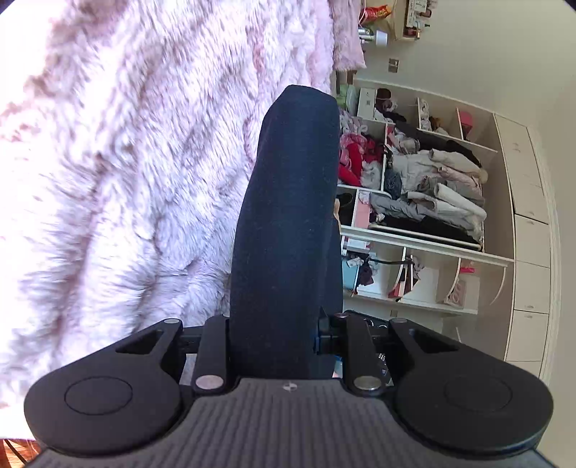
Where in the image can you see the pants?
(288, 216)

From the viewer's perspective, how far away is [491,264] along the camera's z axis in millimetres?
1784

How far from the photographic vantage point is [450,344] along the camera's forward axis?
0.07m

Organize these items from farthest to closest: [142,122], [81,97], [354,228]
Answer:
[354,228] > [142,122] > [81,97]

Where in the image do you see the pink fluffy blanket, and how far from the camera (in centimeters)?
(126,162), 11.9 centimeters

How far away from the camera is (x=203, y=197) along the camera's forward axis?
0.652 feet

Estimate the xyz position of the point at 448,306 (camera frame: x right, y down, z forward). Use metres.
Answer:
(1.474, 0.616, 2.106)

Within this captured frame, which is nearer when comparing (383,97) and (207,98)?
(207,98)

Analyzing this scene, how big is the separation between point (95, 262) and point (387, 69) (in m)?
2.86

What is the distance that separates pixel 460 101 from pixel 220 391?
316.0cm

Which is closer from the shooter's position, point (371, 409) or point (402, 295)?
point (371, 409)

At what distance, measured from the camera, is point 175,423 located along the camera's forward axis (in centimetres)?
4.7

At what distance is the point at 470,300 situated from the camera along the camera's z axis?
2089 mm

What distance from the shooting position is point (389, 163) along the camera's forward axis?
2.17 m

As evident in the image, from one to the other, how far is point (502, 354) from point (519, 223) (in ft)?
3.61

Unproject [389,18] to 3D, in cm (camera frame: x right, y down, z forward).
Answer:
(73.1, -159.6, 134.2)

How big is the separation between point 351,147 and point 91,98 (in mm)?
2358

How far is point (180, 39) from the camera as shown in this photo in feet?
0.41

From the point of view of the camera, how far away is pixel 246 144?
0.798 ft
